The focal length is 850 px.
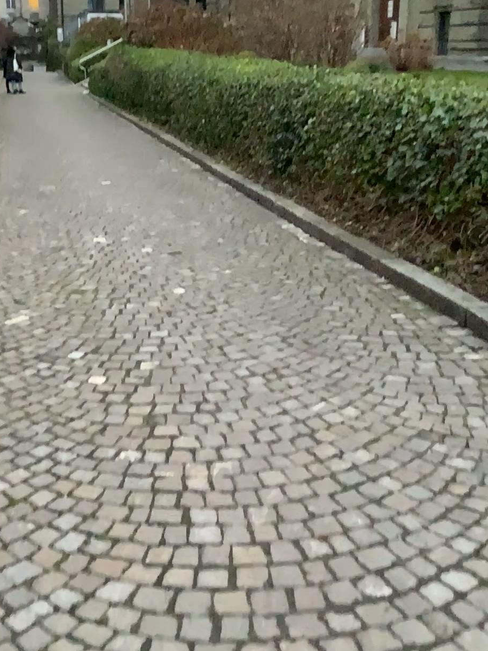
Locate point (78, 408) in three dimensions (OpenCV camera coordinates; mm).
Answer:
(-691, 347, 3542)

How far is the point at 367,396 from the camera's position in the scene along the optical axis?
3.71 m

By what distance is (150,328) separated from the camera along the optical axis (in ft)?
14.8

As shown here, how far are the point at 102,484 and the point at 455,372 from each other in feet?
5.94

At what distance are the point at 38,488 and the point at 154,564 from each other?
0.61 m

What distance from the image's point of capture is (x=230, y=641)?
7.23 ft

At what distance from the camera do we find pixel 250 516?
277 cm

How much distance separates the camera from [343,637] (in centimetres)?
223

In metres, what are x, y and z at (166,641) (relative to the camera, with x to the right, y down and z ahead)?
(-0.20, 0.80, 2.20)

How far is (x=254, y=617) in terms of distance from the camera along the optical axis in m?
2.30

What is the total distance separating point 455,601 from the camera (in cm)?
237

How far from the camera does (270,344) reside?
14.1ft

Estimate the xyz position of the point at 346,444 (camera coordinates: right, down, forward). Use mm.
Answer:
(389, 449, 3269)

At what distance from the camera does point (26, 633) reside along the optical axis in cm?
221
